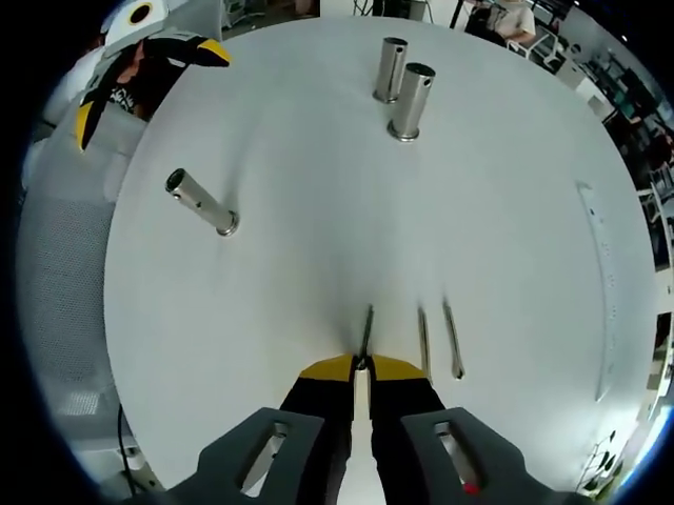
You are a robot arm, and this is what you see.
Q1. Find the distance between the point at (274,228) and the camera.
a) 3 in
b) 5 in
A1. b

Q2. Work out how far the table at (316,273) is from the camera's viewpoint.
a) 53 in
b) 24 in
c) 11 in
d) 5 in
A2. d

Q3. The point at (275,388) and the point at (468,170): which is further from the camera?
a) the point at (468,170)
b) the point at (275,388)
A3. a

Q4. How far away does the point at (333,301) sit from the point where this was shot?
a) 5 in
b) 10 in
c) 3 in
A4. a

